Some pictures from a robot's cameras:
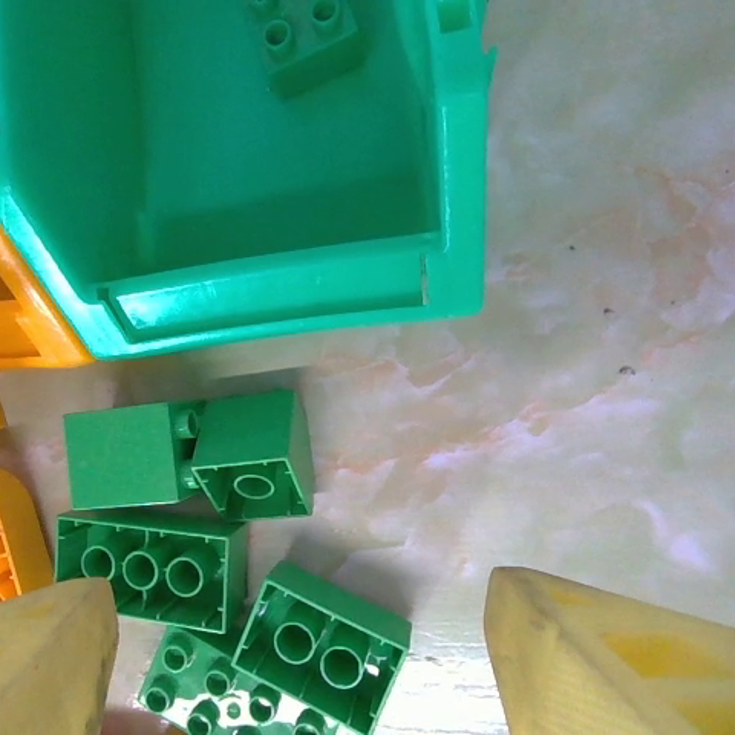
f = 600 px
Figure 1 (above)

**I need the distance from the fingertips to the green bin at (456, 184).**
96 millimetres

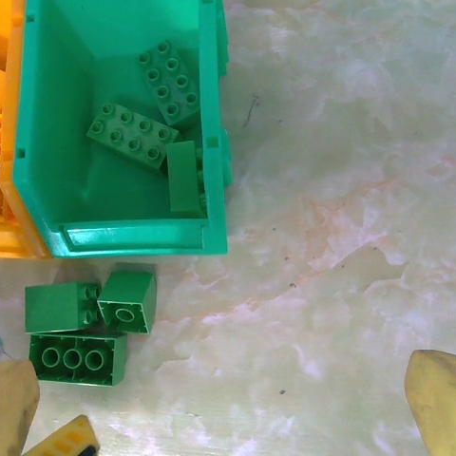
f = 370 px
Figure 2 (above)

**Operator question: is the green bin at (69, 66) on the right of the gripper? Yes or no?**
No

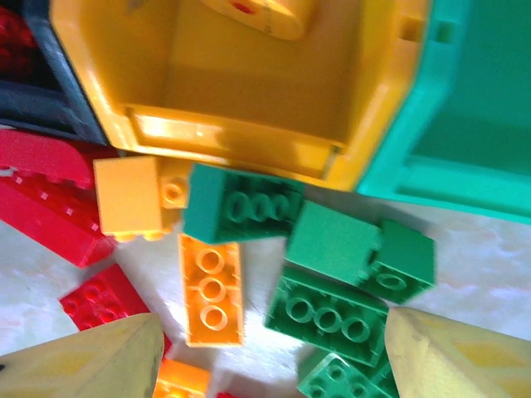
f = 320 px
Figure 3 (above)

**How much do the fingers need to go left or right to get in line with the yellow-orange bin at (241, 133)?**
14 millimetres to the left

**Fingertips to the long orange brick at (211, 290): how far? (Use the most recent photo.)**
92 millimetres

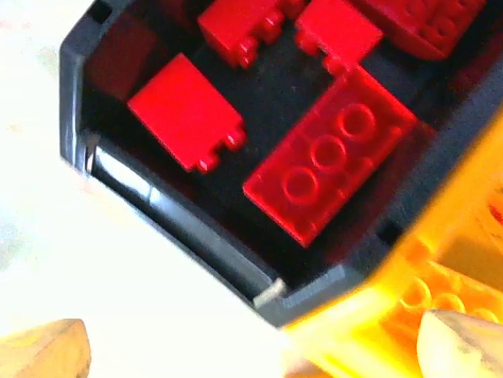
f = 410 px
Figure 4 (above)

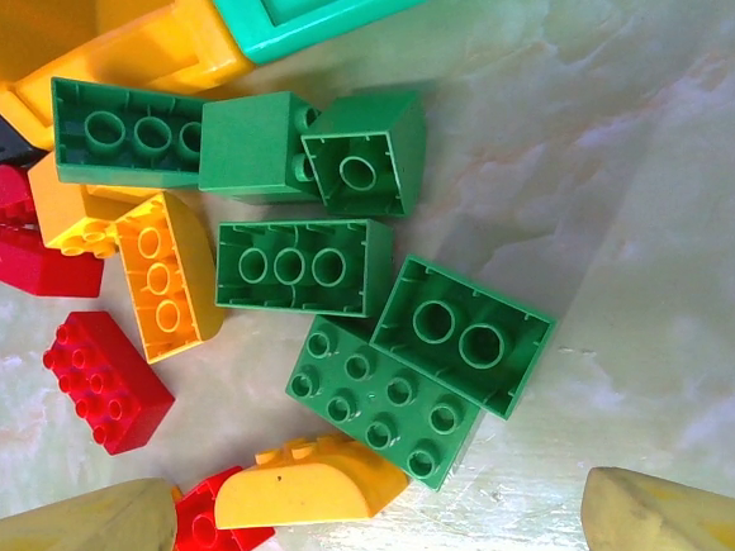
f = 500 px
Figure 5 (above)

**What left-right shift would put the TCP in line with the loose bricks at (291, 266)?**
29 millimetres to the left

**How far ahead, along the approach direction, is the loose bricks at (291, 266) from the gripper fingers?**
99 millimetres

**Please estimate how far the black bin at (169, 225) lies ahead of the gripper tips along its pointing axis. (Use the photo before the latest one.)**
78 millimetres

